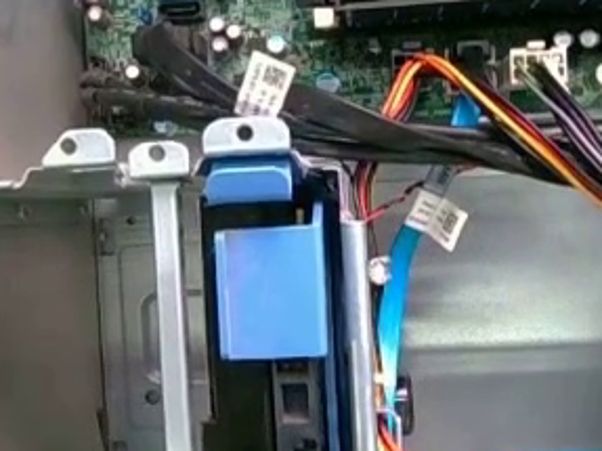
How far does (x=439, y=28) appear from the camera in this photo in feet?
0.967

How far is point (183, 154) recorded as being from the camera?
0.164 metres

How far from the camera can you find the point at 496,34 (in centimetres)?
29.2

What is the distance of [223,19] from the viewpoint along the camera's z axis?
30.0 centimetres

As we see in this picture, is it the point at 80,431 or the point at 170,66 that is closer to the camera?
the point at 170,66

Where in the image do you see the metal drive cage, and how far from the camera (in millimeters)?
(175, 359), 168 millimeters

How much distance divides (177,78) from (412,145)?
7.4cm

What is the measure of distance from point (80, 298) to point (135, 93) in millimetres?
84

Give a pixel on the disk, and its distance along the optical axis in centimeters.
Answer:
(269,317), 16.5 centimeters

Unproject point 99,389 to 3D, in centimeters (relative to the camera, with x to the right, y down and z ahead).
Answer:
(-7.6, 6.2, 31.2)

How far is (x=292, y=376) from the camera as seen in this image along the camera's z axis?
170 millimetres

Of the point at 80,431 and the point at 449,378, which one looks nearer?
the point at 80,431

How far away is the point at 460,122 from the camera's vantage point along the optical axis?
0.854 feet

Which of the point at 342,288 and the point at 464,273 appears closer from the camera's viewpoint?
the point at 342,288

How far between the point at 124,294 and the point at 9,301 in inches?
3.53

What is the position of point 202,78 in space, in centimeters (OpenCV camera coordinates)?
(-2.9, -4.3, 24.4)

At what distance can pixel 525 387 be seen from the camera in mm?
317

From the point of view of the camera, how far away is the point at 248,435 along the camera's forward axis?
0.170 metres

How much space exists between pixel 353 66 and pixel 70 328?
136 mm
